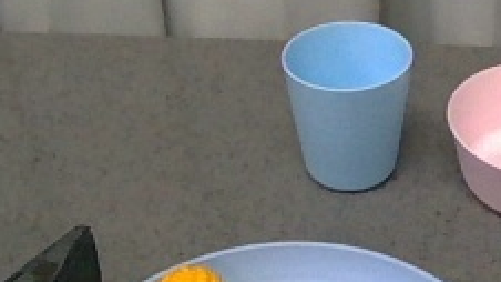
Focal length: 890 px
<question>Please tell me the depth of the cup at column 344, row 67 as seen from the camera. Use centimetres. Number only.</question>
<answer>56.0</answer>
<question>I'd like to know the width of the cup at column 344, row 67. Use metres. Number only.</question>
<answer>0.064</answer>
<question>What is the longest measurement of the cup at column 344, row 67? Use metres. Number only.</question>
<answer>0.103</answer>
